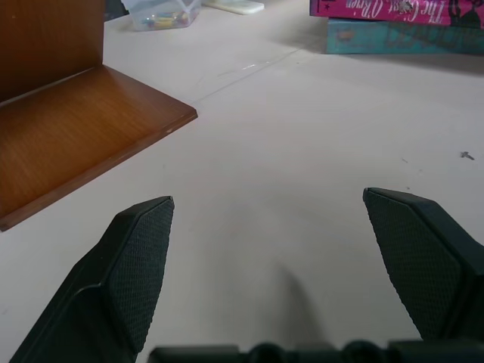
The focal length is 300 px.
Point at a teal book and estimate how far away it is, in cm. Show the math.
Position in the image: (350, 37)
Endpoints: (404, 23), (404, 53)
Span in the image = 53 - 23 = 30 px
Actual span ≈ 3.3 cm
Depth = focal length * actual span / span in the image = 300 * 3.3 / 30 = 33.0 cm
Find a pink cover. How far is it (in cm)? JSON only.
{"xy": [456, 13], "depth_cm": 27.6}
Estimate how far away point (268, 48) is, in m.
0.389
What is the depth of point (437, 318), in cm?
6.6
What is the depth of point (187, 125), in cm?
27.1
